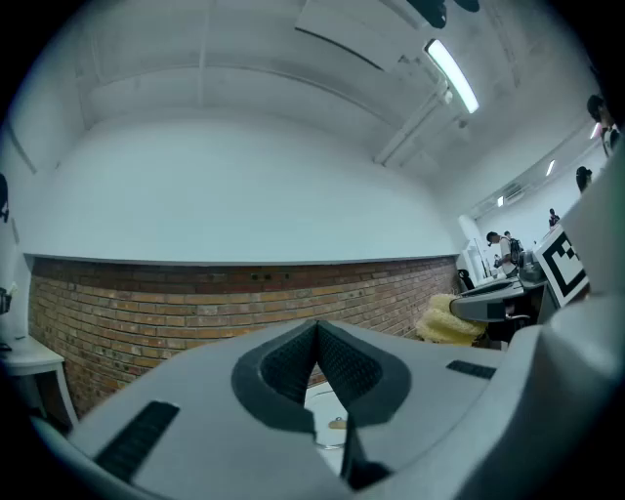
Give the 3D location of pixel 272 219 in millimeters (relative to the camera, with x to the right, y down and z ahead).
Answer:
(-235, -167, 819)

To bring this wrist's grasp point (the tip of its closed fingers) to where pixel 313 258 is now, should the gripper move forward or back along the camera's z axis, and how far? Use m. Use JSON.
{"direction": "forward", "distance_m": 0.726}

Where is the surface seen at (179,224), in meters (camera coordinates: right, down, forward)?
(-0.682, -0.123, 0.588)

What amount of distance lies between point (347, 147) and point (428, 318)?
1.93 m

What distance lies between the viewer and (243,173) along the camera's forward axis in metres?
0.85

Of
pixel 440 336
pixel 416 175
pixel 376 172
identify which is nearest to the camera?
pixel 440 336

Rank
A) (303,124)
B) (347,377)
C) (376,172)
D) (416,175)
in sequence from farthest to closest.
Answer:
(416,175) → (376,172) → (303,124) → (347,377)

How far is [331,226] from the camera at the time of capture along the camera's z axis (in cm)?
98.1

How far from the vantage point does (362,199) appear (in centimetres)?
125.7

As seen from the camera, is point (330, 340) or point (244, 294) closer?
point (330, 340)

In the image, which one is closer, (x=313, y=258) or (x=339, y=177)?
(x=313, y=258)

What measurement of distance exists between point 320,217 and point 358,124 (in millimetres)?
1587

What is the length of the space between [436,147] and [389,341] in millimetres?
3327

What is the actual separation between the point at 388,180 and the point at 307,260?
1.61m

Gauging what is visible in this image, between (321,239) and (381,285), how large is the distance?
0.68m

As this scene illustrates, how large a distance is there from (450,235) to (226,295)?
11.038 ft

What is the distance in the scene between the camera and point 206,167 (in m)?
0.75

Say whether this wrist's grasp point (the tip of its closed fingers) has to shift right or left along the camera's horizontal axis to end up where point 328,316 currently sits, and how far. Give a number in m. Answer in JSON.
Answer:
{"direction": "right", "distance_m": 0.084}

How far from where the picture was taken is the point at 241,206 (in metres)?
0.77

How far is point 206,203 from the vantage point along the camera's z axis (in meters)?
0.69

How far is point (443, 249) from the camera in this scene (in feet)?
5.75

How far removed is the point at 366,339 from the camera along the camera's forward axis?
7.6 centimetres

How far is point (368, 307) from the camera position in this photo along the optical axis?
40.32 inches

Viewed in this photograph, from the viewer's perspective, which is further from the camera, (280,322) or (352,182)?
(352,182)

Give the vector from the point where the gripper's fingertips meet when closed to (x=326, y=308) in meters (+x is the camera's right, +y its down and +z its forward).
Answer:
(0.073, 0.329, 0.789)

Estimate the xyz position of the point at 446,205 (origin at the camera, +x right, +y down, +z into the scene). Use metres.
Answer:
(2.864, -0.924, 2.481)

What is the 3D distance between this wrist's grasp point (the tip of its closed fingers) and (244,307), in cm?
76.1
